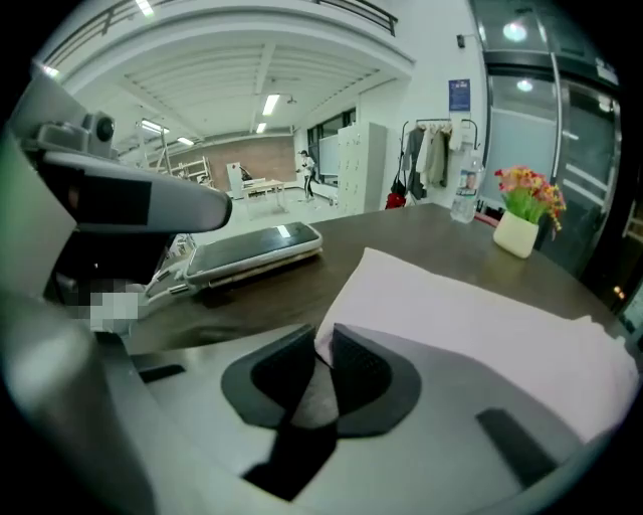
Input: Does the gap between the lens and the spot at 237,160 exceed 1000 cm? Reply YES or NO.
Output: NO
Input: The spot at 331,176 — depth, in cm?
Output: 488 cm
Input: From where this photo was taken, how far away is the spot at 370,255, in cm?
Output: 21 cm
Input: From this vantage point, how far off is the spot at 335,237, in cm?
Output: 26 cm
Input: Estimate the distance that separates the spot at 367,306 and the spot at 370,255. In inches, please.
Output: 3 in
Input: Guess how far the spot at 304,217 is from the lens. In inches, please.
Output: 140 in
